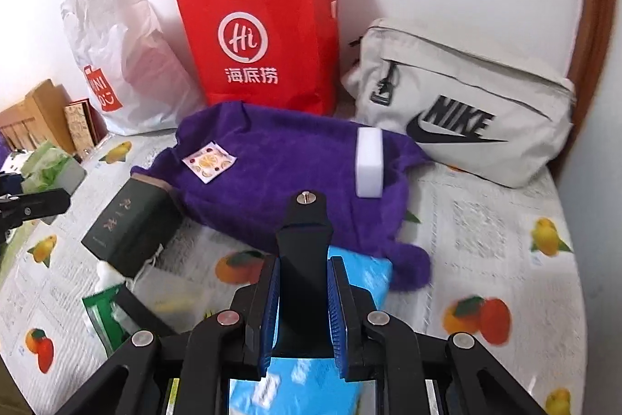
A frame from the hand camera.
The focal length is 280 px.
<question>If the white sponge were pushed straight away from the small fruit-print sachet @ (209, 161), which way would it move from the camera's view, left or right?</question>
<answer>right</answer>
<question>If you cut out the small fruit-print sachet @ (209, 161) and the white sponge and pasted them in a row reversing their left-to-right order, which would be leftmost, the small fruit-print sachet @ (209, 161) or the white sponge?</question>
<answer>the white sponge</answer>
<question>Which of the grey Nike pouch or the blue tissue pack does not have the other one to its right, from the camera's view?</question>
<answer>the grey Nike pouch</answer>
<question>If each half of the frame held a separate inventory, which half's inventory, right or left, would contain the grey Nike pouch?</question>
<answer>right</answer>
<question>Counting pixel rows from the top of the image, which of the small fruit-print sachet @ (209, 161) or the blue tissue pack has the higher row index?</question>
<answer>the blue tissue pack</answer>
